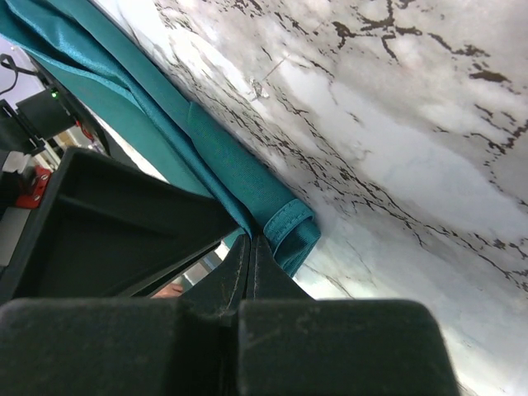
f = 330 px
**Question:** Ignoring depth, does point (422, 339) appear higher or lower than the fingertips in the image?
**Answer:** Lower.

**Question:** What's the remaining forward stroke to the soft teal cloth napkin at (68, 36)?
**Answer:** 10 cm.

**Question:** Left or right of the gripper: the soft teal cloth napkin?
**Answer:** Left.

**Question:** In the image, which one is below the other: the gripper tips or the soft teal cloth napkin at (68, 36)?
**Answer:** The gripper tips.

